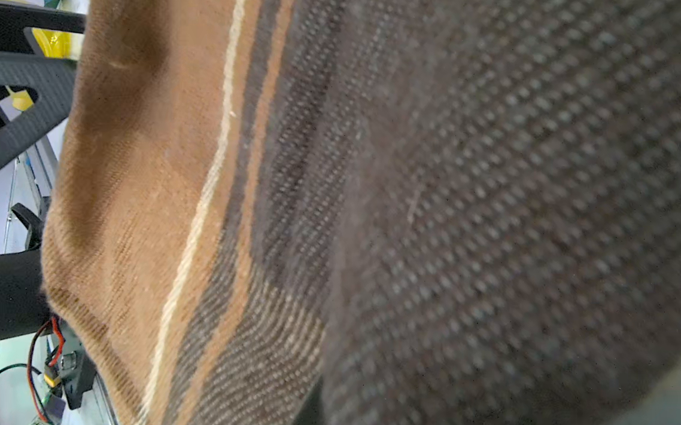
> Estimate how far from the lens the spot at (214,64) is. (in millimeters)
Approx. 128 mm
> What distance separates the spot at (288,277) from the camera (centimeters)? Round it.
Approx. 11 cm
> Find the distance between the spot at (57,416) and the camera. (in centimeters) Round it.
Approx. 36 cm
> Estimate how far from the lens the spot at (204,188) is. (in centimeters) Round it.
Approx. 14 cm
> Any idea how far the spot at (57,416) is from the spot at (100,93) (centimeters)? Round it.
Approx. 28 cm
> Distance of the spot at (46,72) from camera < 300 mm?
Yes
